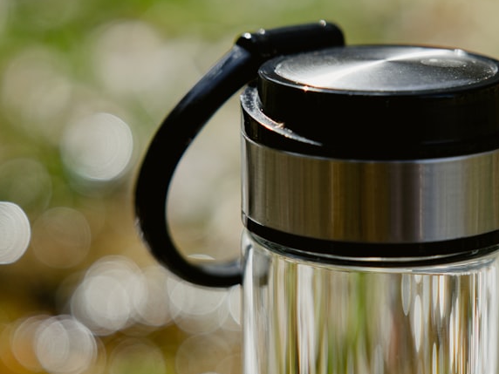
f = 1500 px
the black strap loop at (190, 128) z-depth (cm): 37
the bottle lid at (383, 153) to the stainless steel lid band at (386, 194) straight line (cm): 1
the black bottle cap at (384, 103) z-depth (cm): 33
